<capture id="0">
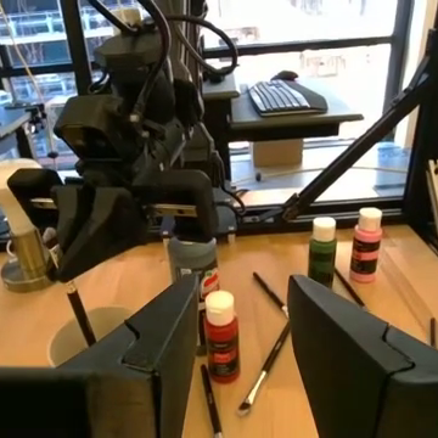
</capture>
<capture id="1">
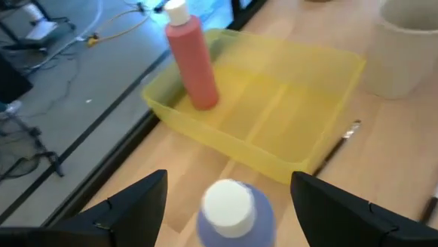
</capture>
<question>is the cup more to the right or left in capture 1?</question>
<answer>Right</answer>
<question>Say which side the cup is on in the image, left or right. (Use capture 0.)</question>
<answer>Left</answer>
